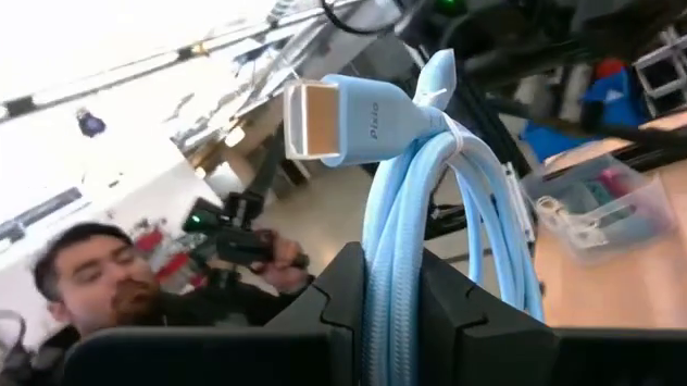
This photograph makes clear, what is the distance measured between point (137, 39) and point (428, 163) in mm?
3321

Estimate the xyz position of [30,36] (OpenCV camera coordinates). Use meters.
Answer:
(-2.025, -1.013, 2.265)

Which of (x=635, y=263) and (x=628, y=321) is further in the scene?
(x=635, y=263)

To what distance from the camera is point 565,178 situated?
608 mm

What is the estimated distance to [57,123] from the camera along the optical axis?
121.25 inches

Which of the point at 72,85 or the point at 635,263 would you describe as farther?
the point at 72,85

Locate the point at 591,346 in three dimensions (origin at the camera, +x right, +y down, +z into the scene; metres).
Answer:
(0.024, 0.015, 0.034)

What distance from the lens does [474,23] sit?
30.2 cm

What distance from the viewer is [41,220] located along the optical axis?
2994 millimetres

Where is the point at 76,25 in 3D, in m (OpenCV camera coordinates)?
(-1.858, -1.165, 2.428)

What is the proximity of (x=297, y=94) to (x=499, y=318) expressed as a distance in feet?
0.195

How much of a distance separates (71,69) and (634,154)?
3155 mm

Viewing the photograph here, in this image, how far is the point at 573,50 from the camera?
259mm

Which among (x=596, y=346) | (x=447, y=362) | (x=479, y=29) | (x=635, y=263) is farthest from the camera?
(x=635, y=263)

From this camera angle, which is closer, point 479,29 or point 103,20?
point 479,29

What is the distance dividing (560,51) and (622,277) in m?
0.334

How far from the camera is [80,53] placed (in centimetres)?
247.7

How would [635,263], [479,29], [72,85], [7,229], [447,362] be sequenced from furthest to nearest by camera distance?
[7,229]
[72,85]
[635,263]
[479,29]
[447,362]

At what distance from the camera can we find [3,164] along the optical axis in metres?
2.804

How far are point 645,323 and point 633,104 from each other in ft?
6.725

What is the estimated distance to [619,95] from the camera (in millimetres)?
2003

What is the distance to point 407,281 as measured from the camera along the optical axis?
79 millimetres
